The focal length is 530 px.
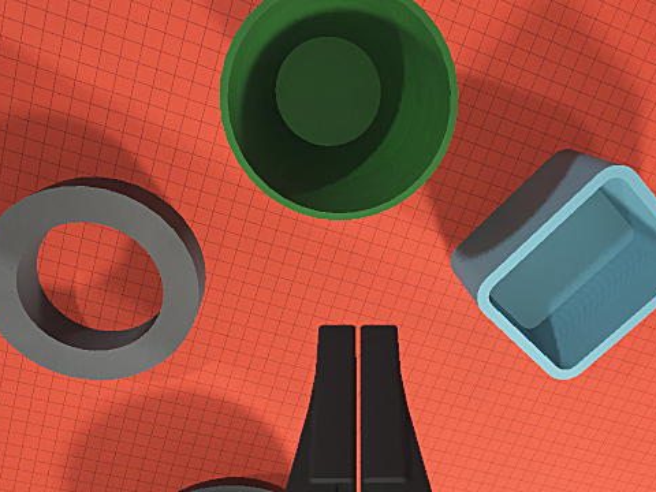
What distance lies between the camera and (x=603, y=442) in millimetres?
383

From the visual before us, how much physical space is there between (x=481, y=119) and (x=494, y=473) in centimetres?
25.6

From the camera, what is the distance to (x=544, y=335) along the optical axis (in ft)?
1.092

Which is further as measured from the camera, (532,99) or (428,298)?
(428,298)

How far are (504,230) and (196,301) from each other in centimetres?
17.8

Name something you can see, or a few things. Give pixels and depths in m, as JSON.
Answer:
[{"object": "bin", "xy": [576, 263], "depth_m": 0.332}, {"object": "cup", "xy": [338, 103], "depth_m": 0.293}]

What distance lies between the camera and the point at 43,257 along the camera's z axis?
31.7 centimetres

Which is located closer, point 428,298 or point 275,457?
point 428,298

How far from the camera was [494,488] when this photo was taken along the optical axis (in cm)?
39.0

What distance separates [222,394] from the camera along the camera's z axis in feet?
1.156

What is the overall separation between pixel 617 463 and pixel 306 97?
34.8cm

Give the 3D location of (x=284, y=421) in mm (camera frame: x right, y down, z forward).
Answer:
(-29, 118, 362)

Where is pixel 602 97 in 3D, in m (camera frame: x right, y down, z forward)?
(0.159, -0.086, 0.303)

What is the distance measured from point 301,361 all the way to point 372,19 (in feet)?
0.696

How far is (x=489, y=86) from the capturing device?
11.72 inches

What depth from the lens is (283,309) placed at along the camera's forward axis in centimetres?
33.5

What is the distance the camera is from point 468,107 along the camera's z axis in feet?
0.987
